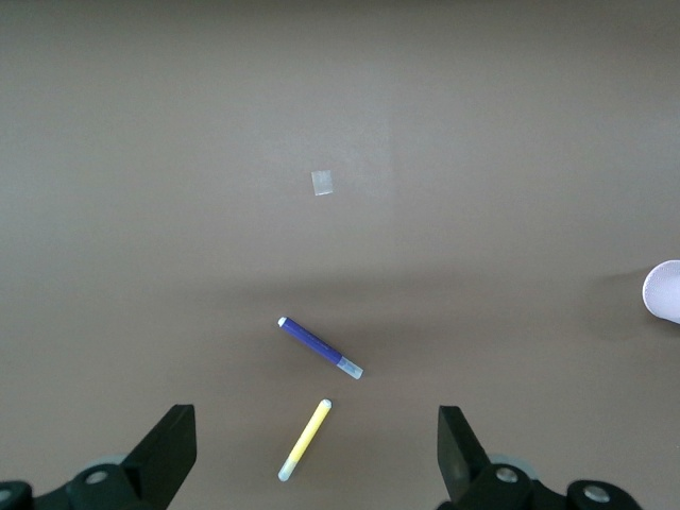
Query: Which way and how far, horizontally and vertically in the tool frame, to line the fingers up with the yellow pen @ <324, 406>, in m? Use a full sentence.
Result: To center the yellow pen @ <324, 406> on the tool axis, the gripper moves 0.016 meters to the left and 0.172 meters down.
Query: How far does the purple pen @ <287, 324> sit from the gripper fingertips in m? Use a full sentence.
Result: From the end effector fingertips to the purple pen @ <287, 324> it is 0.388 meters.
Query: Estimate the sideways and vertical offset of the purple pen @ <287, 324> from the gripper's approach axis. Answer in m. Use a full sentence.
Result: The alignment correction needed for the purple pen @ <287, 324> in the gripper frame is 0.064 meters to the left and 0.057 meters down.
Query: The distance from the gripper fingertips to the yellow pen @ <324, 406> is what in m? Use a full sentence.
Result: The distance from the fingertips to the yellow pen @ <324, 406> is 0.420 meters.
